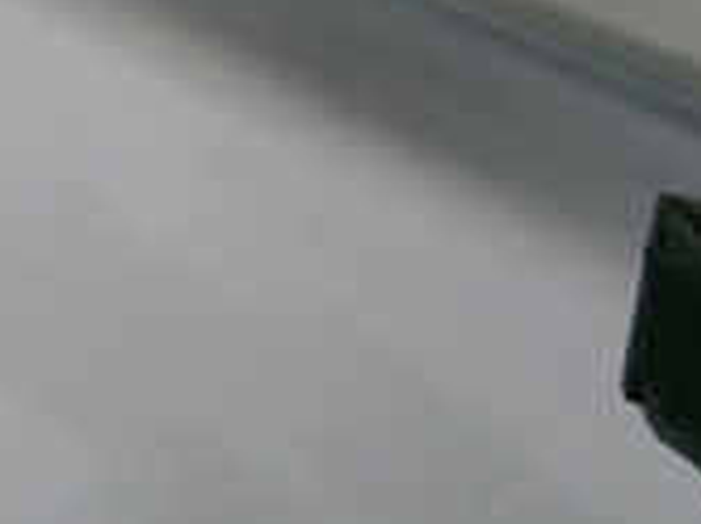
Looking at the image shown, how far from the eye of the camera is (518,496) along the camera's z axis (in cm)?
18.3

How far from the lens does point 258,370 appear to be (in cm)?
19.1

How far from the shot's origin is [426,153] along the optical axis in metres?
0.219

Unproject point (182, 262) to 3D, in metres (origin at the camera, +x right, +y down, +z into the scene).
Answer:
(-0.038, 0.000, 0.202)

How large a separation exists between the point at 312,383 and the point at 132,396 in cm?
3.7

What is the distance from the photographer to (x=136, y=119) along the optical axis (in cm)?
22.1

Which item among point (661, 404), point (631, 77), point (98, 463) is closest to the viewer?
point (661, 404)

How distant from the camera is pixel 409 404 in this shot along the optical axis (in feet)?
0.623

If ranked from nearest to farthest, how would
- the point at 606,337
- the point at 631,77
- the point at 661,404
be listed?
the point at 661,404 < the point at 606,337 < the point at 631,77

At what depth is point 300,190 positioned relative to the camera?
0.213 m

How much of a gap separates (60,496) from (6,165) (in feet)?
0.275

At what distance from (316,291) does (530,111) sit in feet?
0.227

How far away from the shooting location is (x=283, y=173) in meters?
0.215

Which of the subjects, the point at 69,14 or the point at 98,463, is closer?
the point at 98,463

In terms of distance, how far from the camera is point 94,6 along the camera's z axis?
239mm

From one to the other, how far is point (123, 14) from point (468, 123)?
0.095 meters

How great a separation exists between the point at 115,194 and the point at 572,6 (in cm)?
11.4

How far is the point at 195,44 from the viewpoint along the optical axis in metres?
0.234

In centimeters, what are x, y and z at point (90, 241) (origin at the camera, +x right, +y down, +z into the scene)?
(-5.9, -0.4, 20.3)

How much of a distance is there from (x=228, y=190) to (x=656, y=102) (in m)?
0.100

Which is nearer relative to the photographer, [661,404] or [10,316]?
[661,404]

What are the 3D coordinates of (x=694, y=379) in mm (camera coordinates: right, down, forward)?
(30, 10, 92)

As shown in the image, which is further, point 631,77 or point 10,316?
point 631,77
